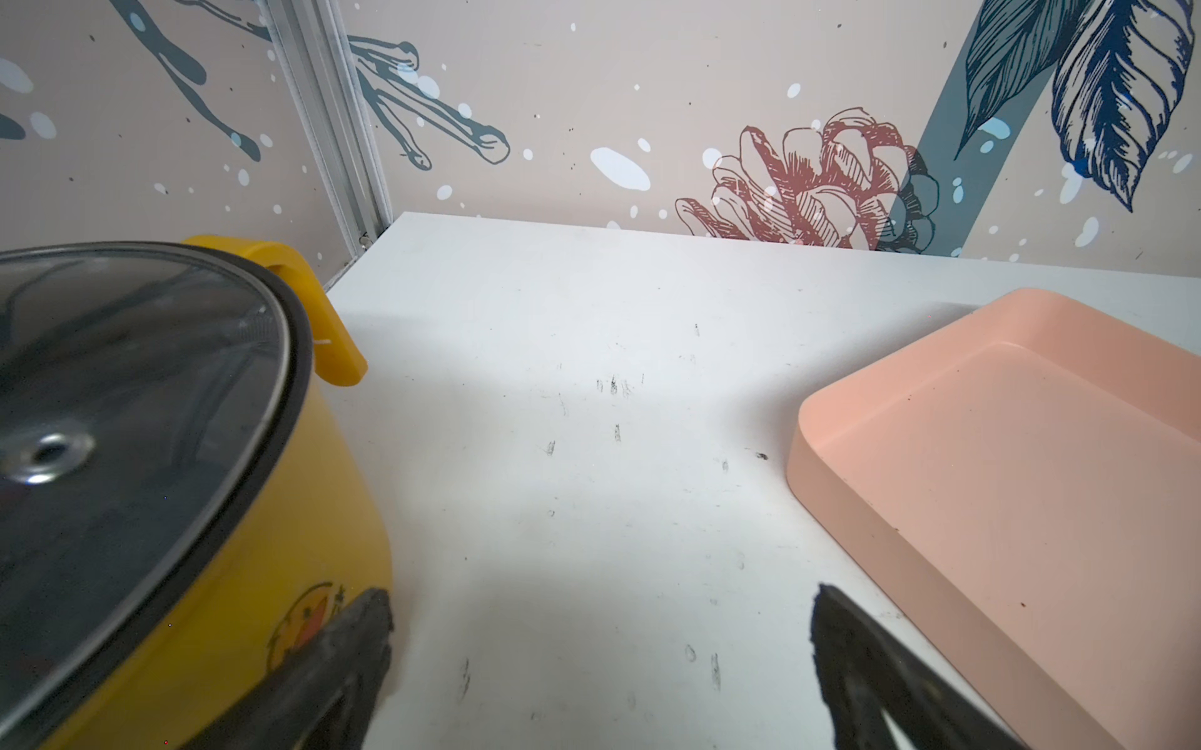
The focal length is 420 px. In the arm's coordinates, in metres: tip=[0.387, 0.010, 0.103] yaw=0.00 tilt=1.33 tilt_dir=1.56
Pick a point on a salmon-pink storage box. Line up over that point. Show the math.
Salmon-pink storage box: pixel (994, 464)
Going straight down, the gripper lands at: (587, 717)
Offset right in the picture ≈ 0.233 m
Offset up in the picture ≈ 0.109 m
Picture right, in the arm's axes = (cos(yaw), sin(yaw)) = (cos(0.00), sin(0.00)) = (1.000, 0.000)
Picture up, in the arm's axes = (-sin(yaw), cos(yaw)) = (0.000, 1.000)
Move = offset right × picture right + offset up × picture up = 0.233 × (1.000, 0.000) + 0.109 × (0.000, 1.000) = (0.233, 0.109) m
New position = tip + move = (0.387, 0.010) + (0.233, 0.109) = (0.620, 0.119) m
Length of the move = √(0.233² + 0.109²) = 0.257 m
Lined up already (within 0.02 m)? 0.257 ≥ 0.02, so no
